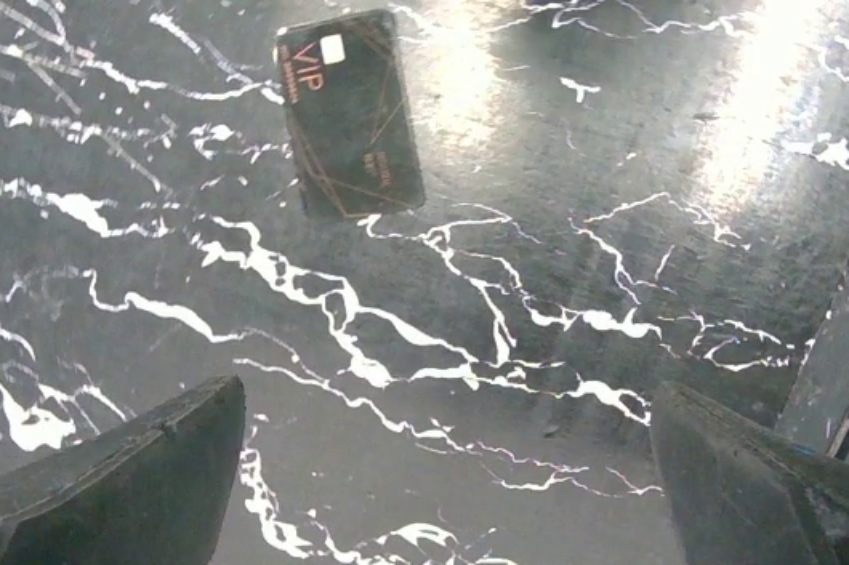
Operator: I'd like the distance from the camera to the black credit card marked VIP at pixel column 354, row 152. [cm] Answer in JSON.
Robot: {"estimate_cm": 31.3}
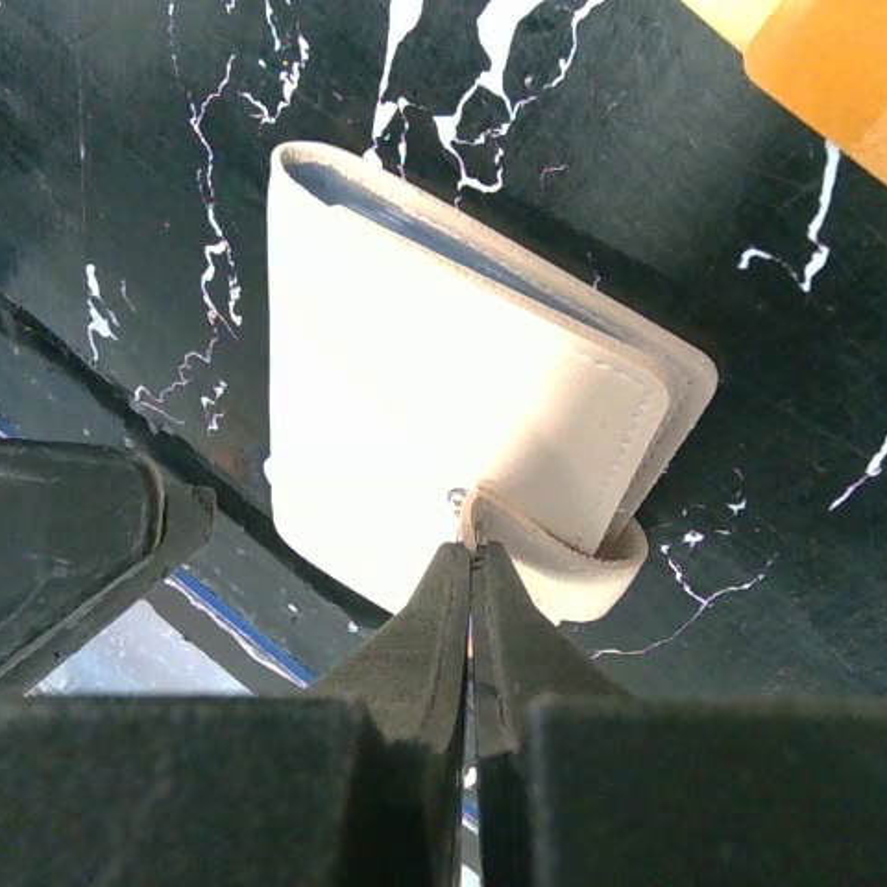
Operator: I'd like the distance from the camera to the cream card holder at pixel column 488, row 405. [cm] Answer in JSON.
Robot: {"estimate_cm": 12.9}
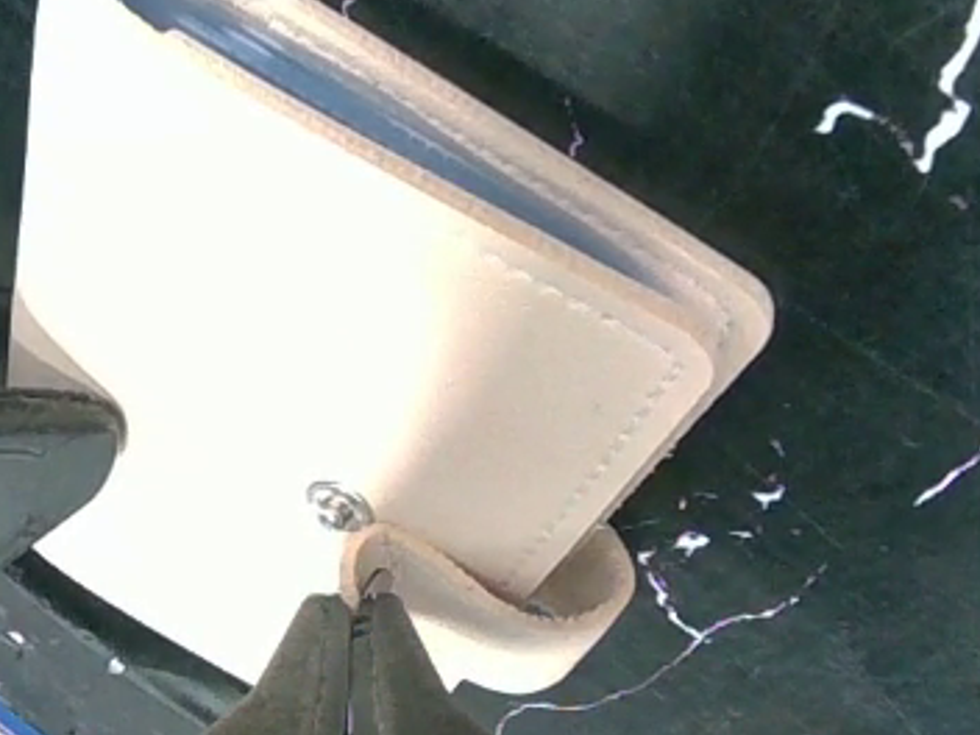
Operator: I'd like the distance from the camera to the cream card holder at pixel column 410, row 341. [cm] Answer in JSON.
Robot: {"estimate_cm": 12.5}
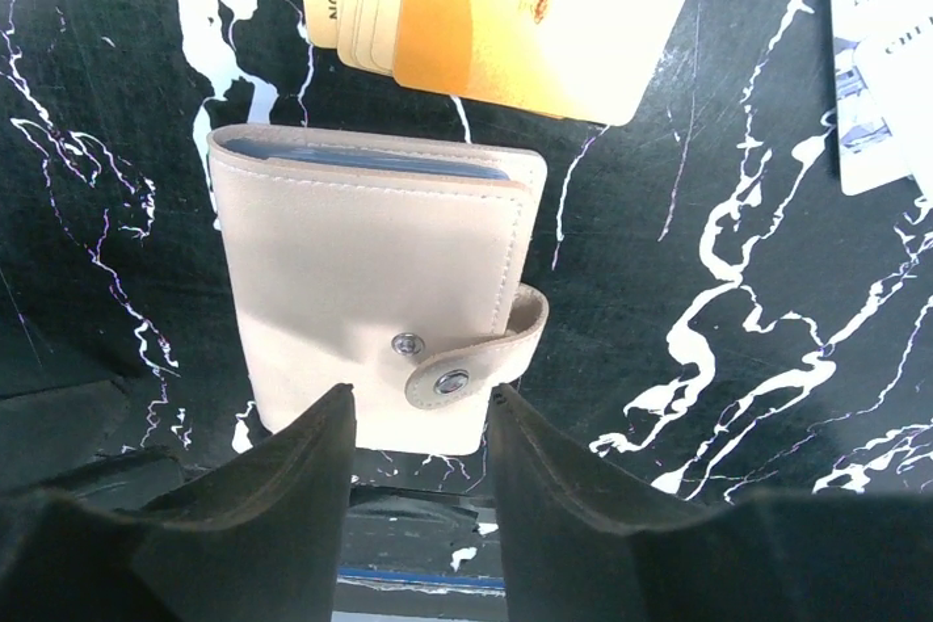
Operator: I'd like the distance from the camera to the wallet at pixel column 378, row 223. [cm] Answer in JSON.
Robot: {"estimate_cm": 13.0}
